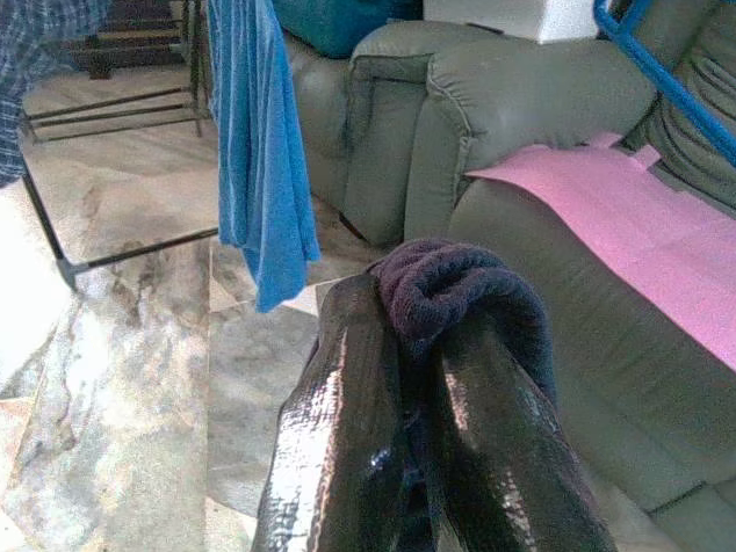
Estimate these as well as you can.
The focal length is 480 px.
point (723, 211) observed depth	81.9 centimetres
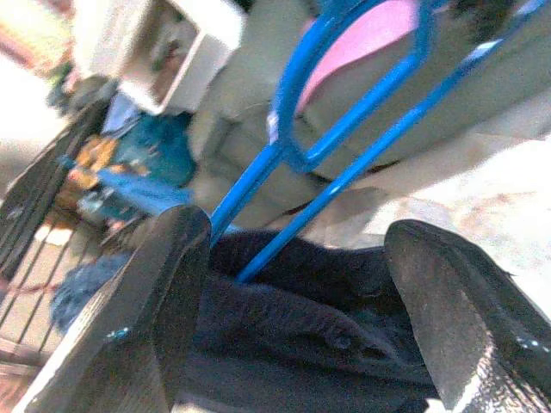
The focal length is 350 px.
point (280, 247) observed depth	11.4 centimetres
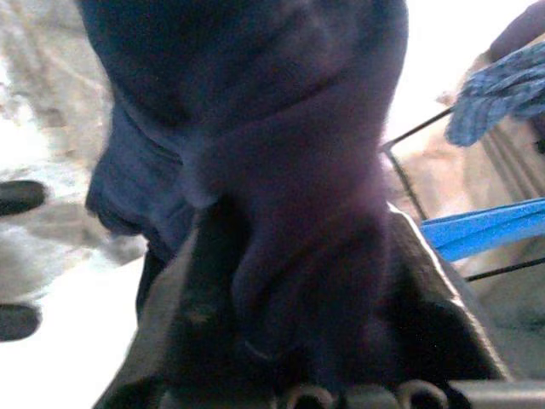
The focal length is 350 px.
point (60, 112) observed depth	78.7 centimetres
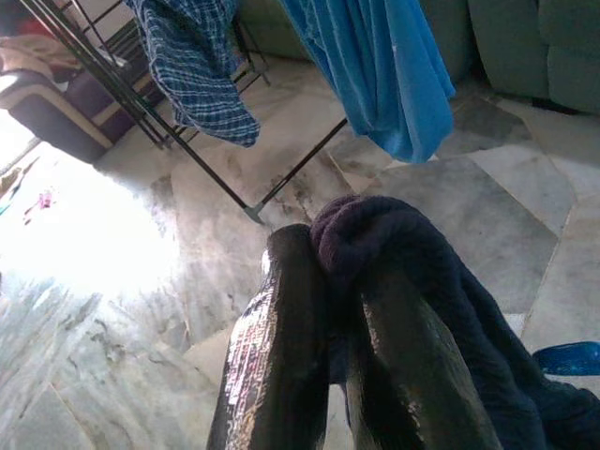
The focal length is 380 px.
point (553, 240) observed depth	75.0 centimetres
